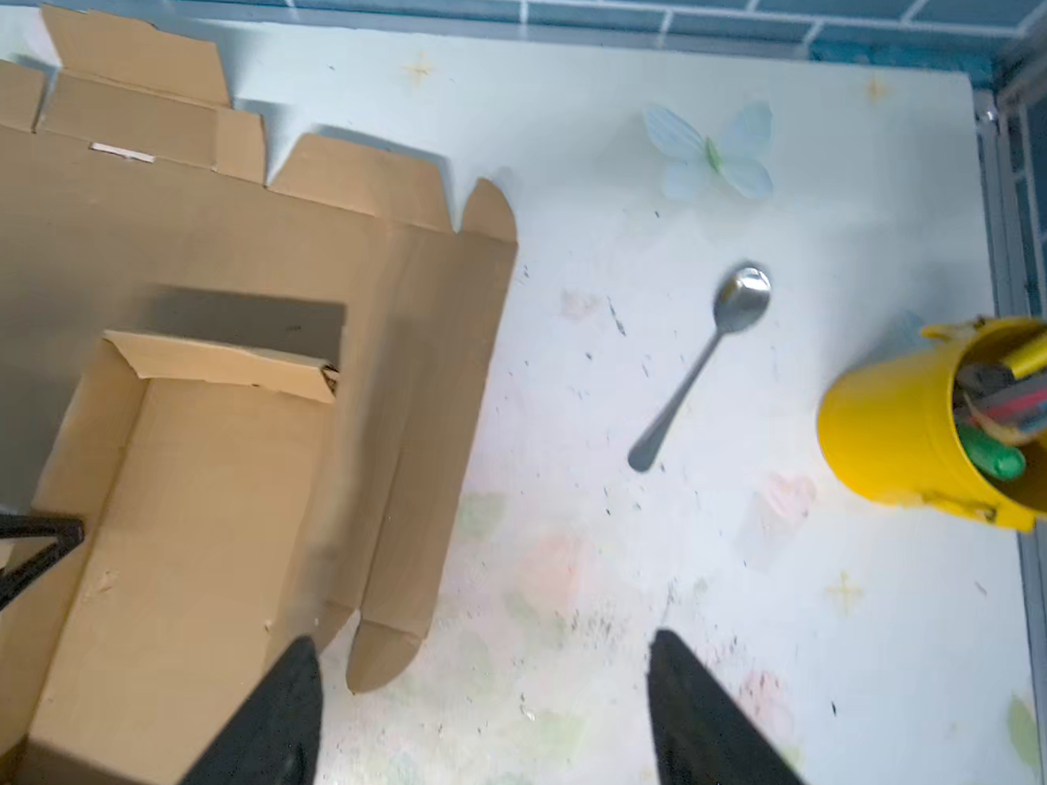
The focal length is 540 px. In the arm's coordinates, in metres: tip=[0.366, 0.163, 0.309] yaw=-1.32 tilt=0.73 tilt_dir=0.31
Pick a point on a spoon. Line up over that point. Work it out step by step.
Spoon: at (701, 366)
Spot straight below the gripper: (490, 546)
Offset right in the image ≈ 0.158 m
Offset up in the image ≈ 0.120 m
Image right, in the arm's axes = (cos(yaw), sin(yaw)) = (cos(-1.32), sin(-1.32)) = (0.248, -0.969)
Image up, in the arm's axes = (-sin(yaw), cos(yaw)) = (0.969, 0.248)
Move = offset right × image right + offset up × image up = 0.158 × (0.248, -0.969) + 0.120 × (0.969, 0.248) = (0.155, -0.123) m
New position = tip + move = (0.366, 0.163) + (0.155, -0.123) = (0.521, 0.040) m
Length of the move = √(0.155² + (-0.123)²) = 0.198 m
Lined up to begin with (within 0.02 m)? 0.198 ≥ 0.02, so no
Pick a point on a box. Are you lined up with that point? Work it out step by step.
Box: at (195, 484)
Spot straight below the gripper: (490, 546)
Offset right in the image ≈ -0.214 m
Offset up in the image ≈ 0.040 m
Image right, in the arm's axes = (cos(yaw), sin(yaw)) = (cos(-1.32), sin(-1.32)) = (0.248, -0.969)
Image up, in the arm's axes = (-sin(yaw), cos(yaw)) = (0.969, 0.248)
Move = offset right × image right + offset up × image up = -0.214 × (0.248, -0.969) + 0.040 × (0.969, 0.248) = (-0.014, 0.217) m
New position = tip + move = (0.366, 0.163) + (-0.014, 0.217) = (0.352, 0.380) m
Length of the move = √((-0.014)² + 0.217²) = 0.217 m
Lined up (within 0.02 m)? 0.217 ≥ 0.02, so no
